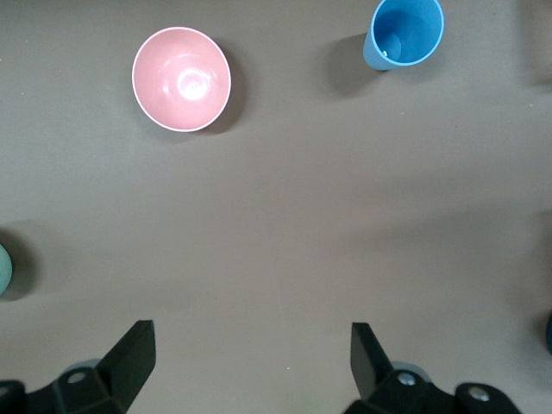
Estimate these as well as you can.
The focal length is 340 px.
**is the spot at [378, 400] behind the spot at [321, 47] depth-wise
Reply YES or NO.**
NO

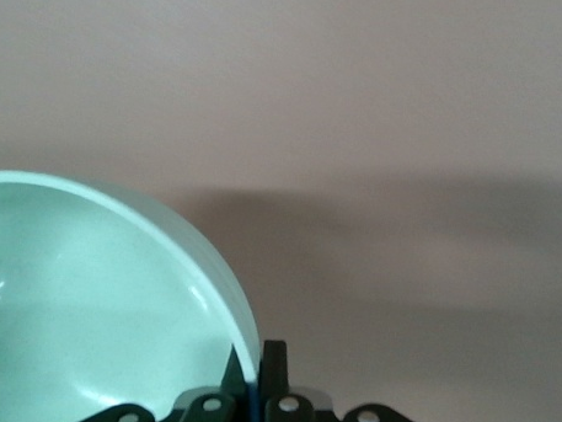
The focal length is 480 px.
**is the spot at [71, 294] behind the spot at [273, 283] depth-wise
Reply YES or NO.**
NO

